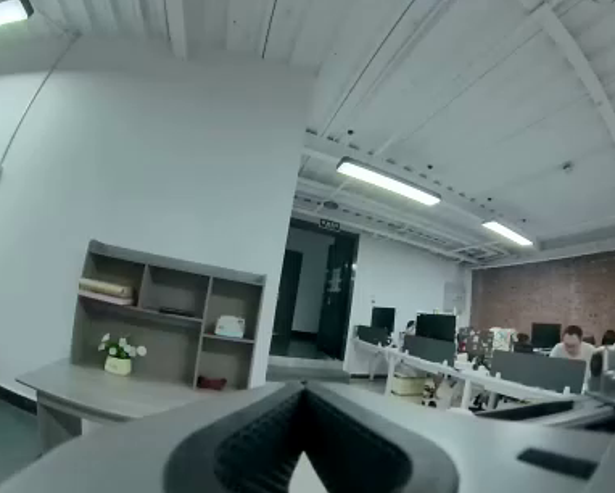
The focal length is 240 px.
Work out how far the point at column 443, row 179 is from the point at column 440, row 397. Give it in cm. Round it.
329 cm
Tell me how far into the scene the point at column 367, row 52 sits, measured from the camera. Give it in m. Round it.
1.44 m
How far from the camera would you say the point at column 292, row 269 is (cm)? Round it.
445 cm
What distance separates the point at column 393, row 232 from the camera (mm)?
4509 mm
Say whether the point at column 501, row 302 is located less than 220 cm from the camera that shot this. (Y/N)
N
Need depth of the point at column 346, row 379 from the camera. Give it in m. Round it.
3.67 m
